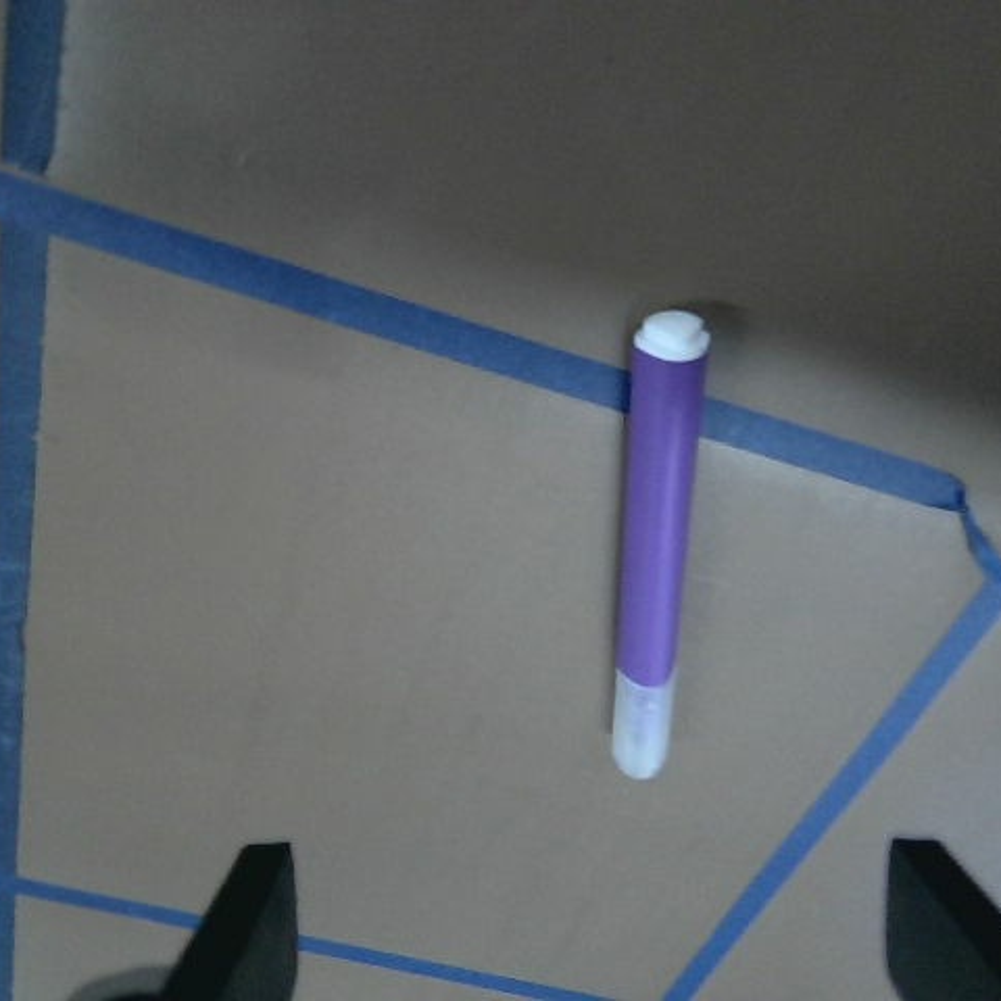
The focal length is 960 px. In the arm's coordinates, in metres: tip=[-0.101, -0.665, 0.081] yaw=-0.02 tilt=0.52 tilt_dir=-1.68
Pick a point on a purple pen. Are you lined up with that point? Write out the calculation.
Purple pen: pixel (670, 349)
Where the gripper would land: (588, 530)
Offset right in the picture: about 0.015 m
Offset up in the picture: about 0.052 m
Picture right, in the arm's axes = (cos(yaw), sin(yaw)) = (cos(-0.02), sin(-0.02)) = (1.000, -0.020)
Picture up, in the arm's axes = (-sin(yaw), cos(yaw)) = (0.020, 1.000)
Move = offset right * picture right + offset up * picture up = 0.015 * (1.000, -0.020) + 0.052 * (0.020, 1.000) = (0.016, 0.052) m
Goal = tip + move = (-0.101, -0.665) + (0.016, 0.052) = (-0.085, -0.613) m
Distance to move = sqrt(0.016^2 + 0.052^2) = 0.054 m
Lined up (within 0.02 m)? 0.054 >= 0.02, so no
